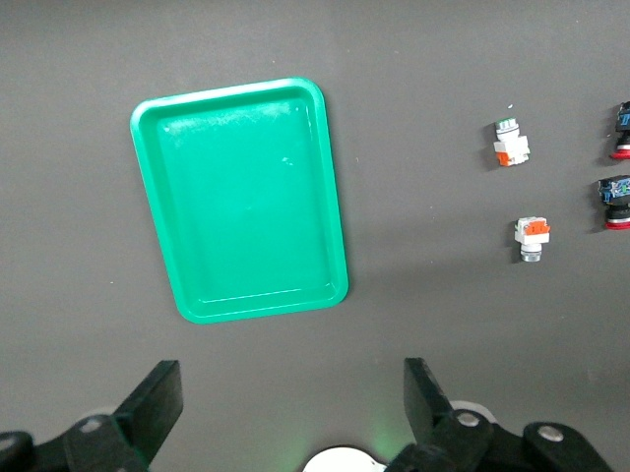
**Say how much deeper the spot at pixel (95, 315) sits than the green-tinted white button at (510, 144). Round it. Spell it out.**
Ten centimetres.

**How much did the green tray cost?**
I can't tell the price of the green tray from a photo.

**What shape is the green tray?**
The green tray is roughly rectangular with rounded corners.

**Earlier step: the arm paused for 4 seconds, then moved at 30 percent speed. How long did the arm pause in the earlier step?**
4 seconds

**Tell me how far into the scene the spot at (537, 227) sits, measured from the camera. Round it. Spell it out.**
Fifty-five centimetres.

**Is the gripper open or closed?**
It is open.

